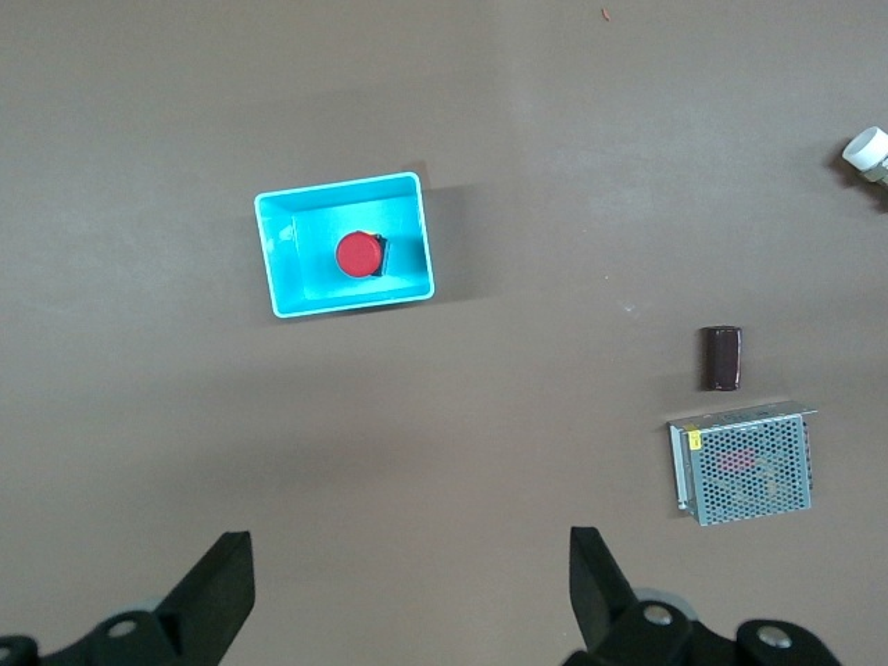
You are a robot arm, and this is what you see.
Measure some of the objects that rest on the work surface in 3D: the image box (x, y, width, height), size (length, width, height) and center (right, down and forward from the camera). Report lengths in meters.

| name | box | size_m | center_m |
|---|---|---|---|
| metal power supply | [669, 402, 147, 124] | [0.125, 0.106, 0.037] | [0.294, 0.128, 0.530] |
| black cylinder | [703, 326, 39, 65] | [0.061, 0.027, 0.024] | [0.274, 0.024, 0.525] |

